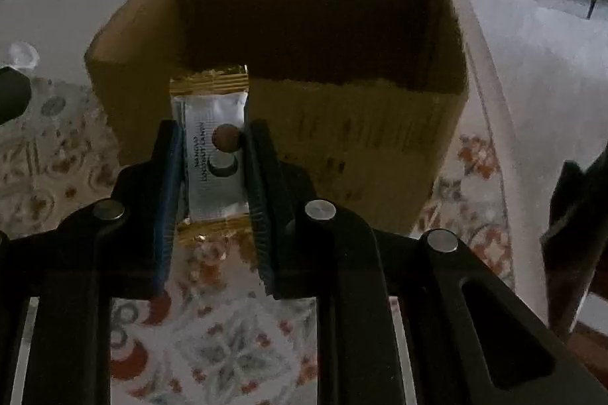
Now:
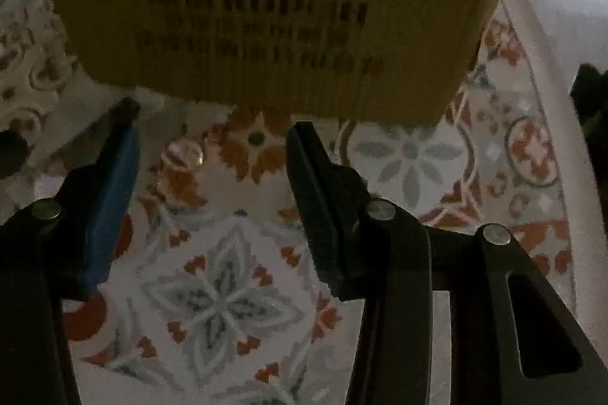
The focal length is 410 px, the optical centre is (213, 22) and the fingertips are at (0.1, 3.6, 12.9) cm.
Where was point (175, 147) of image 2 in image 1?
[205, 247]
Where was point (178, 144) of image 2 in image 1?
[207, 245]
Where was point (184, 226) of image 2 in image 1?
[209, 303]
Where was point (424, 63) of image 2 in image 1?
[392, 195]
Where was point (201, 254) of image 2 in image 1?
[220, 322]
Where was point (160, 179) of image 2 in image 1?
[193, 269]
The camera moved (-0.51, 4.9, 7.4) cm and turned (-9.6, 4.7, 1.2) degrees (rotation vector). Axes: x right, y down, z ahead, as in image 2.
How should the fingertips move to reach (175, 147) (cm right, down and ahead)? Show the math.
Match in image 1: (205, 247)
Lens distortion: too large to triangulate
Depth ≈ 21.3 cm
Right of the camera ≈ -2.0 cm
Down from the camera ≈ 6.7 cm
From the fingertips = (right, down, depth) - fingertips = (-2.0, 6.7, 21.3) - (0.1, 3.6, 12.9) = (-2.1, 3.1, 8.4) cm
Would closing now pinch that exact spot? no
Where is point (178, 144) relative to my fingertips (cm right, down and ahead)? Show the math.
Match in image 1: (207, 245)
Lens distortion: too large to triangulate
Depth ≈ 21.4 cm
Right of the camera ≈ -1.9 cm
Down from the camera ≈ 6.6 cm
From the fingertips = (right, down, depth) - fingertips = (-1.9, 6.6, 21.4) - (0.1, 3.6, 12.9) = (-2.0, 3.0, 8.5) cm
Would closing now pinch that exact spot? no
